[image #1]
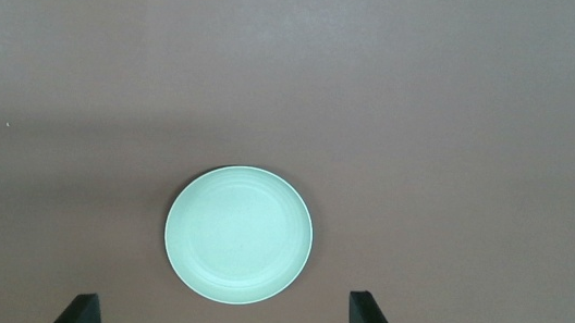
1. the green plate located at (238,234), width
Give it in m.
0.227 meters, roughly.
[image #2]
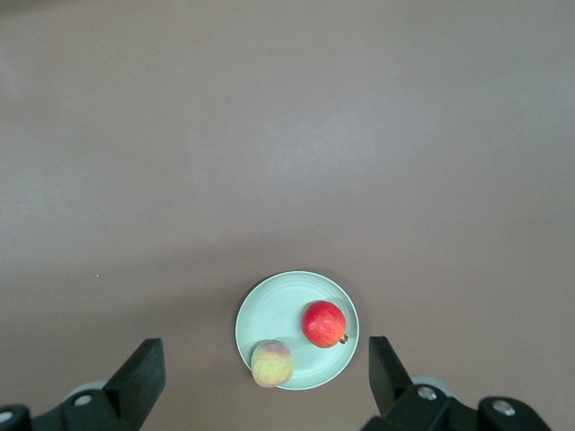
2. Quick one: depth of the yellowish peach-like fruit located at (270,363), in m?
About 0.590 meters.
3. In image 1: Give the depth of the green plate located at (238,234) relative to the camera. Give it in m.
About 0.658 meters.
